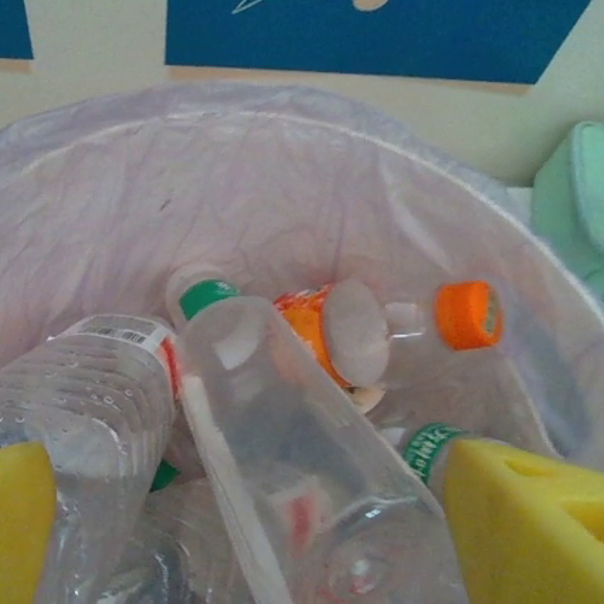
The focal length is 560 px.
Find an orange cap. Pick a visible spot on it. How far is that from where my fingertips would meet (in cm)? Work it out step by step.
Where the fingertips would meet: pixel (248, 470), depth ≈ 9.4 cm
Orange cap: pixel (467, 306), depth ≈ 24.3 cm
Forward = object depth - fingertip depth = 24.3 - 9.4 = 14.9 cm
Right of the fingertips ≈ 9.8 cm
Down from the fingertips ≈ -1.6 cm
Straight-line distance = sqrt(forward^2 + right^2 + down^2) = sqrt(14.9^2 + 9.8^2 + (-1.6)^2) = 17.9 cm
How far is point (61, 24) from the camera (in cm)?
50.1
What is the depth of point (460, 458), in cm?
8.8
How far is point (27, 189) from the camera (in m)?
0.204
